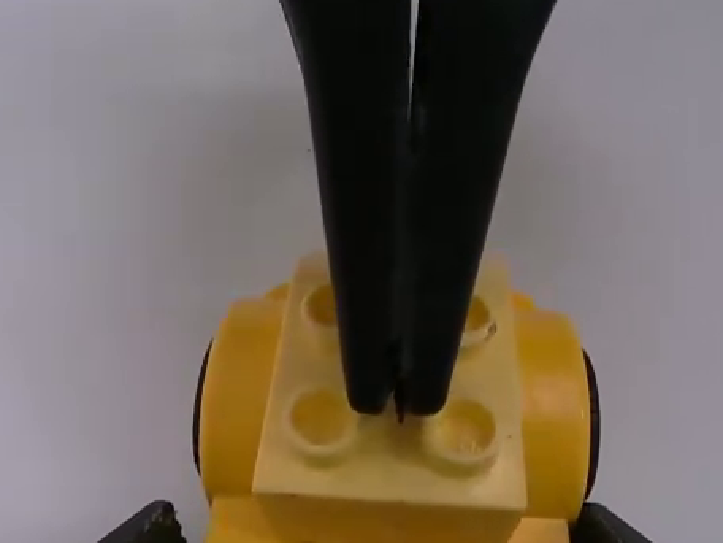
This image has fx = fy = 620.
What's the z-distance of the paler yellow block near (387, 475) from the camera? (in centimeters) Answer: 7.5cm.
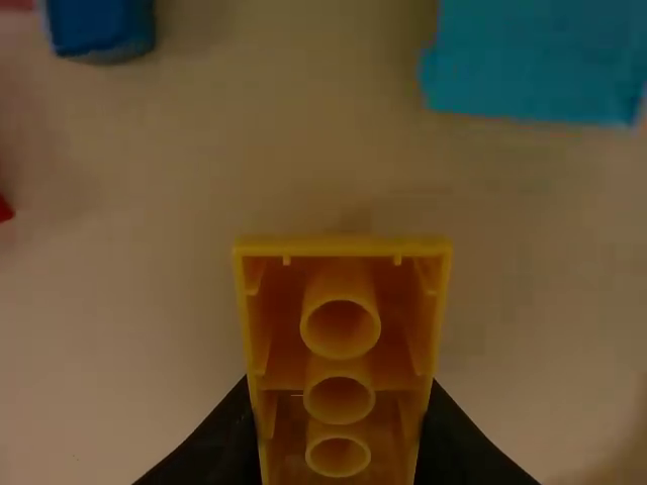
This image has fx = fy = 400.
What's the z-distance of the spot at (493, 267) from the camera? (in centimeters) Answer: 9.4cm.
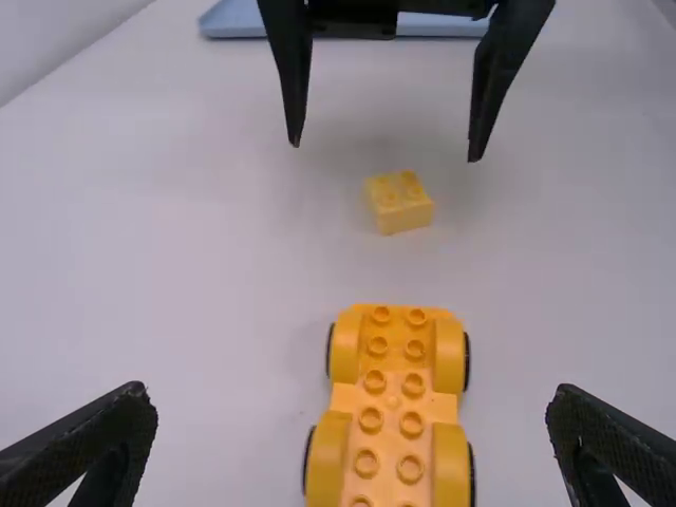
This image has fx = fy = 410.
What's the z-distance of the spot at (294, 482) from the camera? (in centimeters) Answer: 16.9cm.
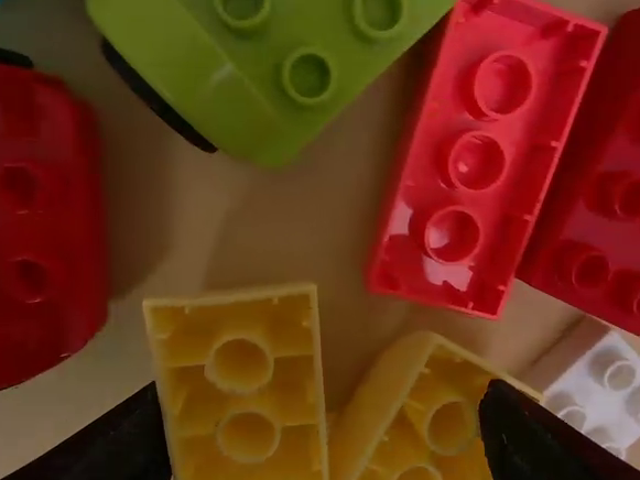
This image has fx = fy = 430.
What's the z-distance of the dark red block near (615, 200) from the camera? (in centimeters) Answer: 8.5cm.
